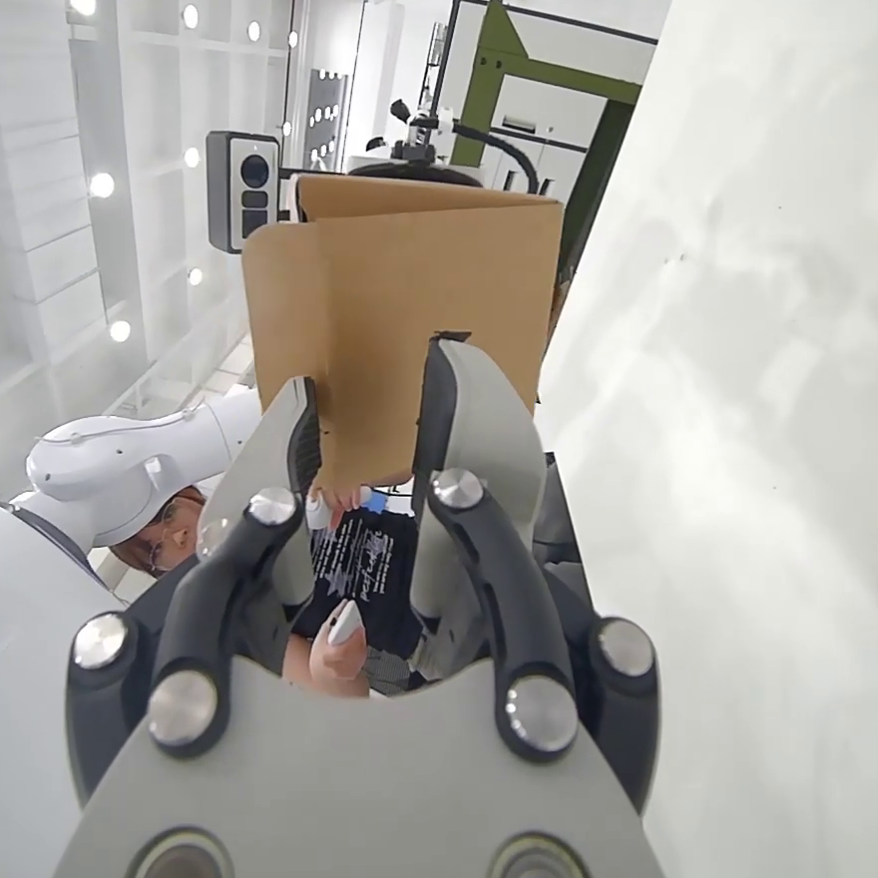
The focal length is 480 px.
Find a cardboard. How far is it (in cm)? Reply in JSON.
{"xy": [351, 288], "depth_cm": 13.5}
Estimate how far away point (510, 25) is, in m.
0.736
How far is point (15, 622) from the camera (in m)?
0.342
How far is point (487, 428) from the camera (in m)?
0.098
